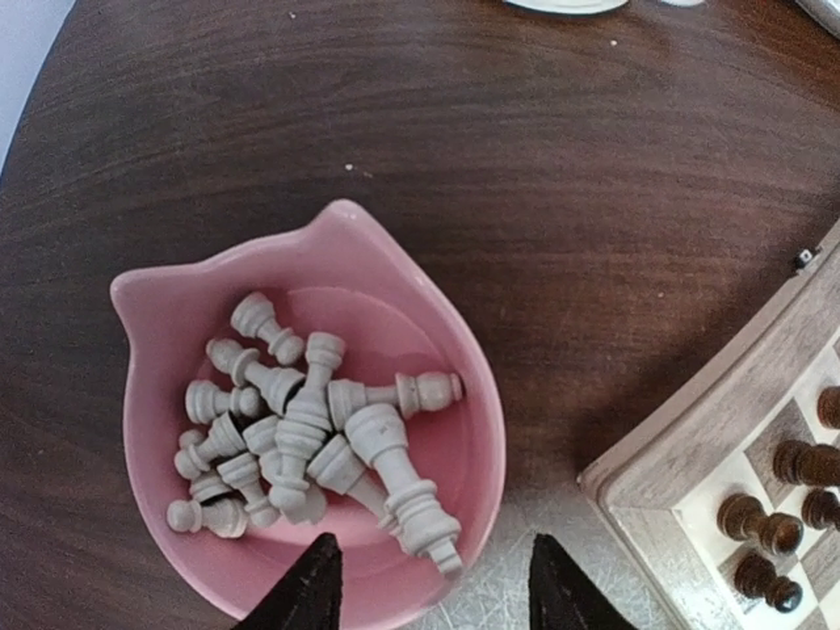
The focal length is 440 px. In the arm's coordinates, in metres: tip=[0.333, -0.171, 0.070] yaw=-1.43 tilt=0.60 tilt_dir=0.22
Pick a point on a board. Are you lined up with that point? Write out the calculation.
Board: at (658, 488)
Going straight down, the gripper lands at: (440, 537)
Gap right in the picture ≈ 0.071 m
Gap up in the picture ≈ 0.007 m
Picture right, in the arm's axes = (cos(yaw), sin(yaw)) = (cos(-1.43), sin(-1.43)) = (0.140, -0.990)
Picture up, in the arm's axes = (-sin(yaw), cos(yaw)) = (0.990, 0.140)
Move = gap right × picture right + gap up × picture up = 0.071 × (0.140, -0.990) + 0.007 × (0.990, 0.140) = (0.017, -0.069) m
Target = tip + move = (0.333, -0.171) + (0.017, -0.069) = (0.350, -0.240) m
Length of the move = √(0.017² + (-0.069)²) = 0.071 m
Lined up (within 0.02 m)? 0.071 ≥ 0.02, so no
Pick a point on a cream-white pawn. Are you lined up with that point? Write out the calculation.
Cream-white pawn: at (255, 318)
Going straight down, the gripper lands at: (440, 537)
Gap right in the picture ≈ -0.065 m
Gap up in the picture ≈ 0.065 m
Picture right, in the arm's axes = (cos(yaw), sin(yaw)) = (cos(-1.43), sin(-1.43)) = (0.140, -0.990)
Picture up, in the arm's axes = (-sin(yaw), cos(yaw)) = (0.990, 0.140)
Move = gap right × picture right + gap up × picture up = -0.065 × (0.140, -0.990) + 0.065 × (0.990, 0.140) = (0.055, 0.073) m
Target = tip + move = (0.333, -0.171) + (0.055, 0.073) = (0.388, -0.098) m
Length of the move = √(0.055² + 0.073²) = 0.091 m
Lined up (within 0.02 m)? 0.091 ≥ 0.02, so no
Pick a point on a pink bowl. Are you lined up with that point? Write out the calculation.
Pink bowl: at (336, 276)
Going straight down, the gripper lands at: (440, 537)
Gap right in the picture ≈ -0.035 m
Gap up in the picture ≈ 0.079 m
Picture right, in the arm's axes = (cos(yaw), sin(yaw)) = (cos(-1.43), sin(-1.43)) = (0.140, -0.990)
Picture up, in the arm's axes = (-sin(yaw), cos(yaw)) = (0.990, 0.140)
Move = gap right × picture right + gap up × picture up = -0.035 × (0.140, -0.990) + 0.079 × (0.990, 0.140) = (0.073, 0.046) m
Target = tip + move = (0.333, -0.171) + (0.073, 0.046) = (0.406, -0.125) m
Length of the move = √(0.073² + 0.046²) = 0.086 m
Lined up (within 0.02 m)? 0.086 ≥ 0.02, so no
